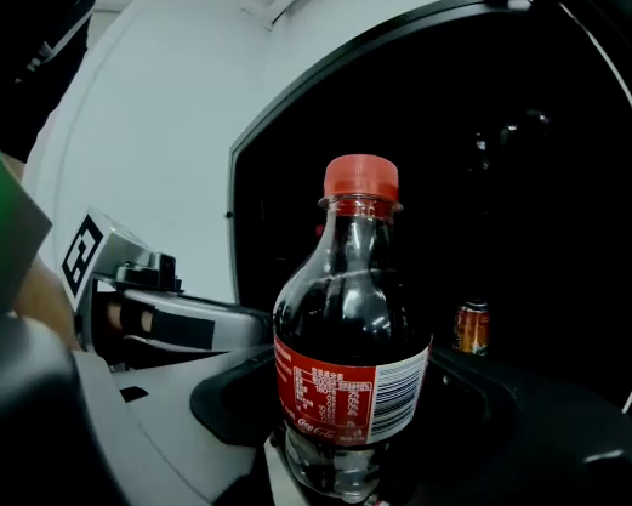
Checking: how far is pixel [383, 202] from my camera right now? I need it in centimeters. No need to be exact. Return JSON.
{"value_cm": 6}
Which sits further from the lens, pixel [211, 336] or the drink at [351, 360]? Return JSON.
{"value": "pixel [211, 336]"}
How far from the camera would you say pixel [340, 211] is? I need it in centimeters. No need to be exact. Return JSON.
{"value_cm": 6}
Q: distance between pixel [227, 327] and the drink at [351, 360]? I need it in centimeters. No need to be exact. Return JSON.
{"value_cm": 9}
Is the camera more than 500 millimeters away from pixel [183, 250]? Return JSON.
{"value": true}
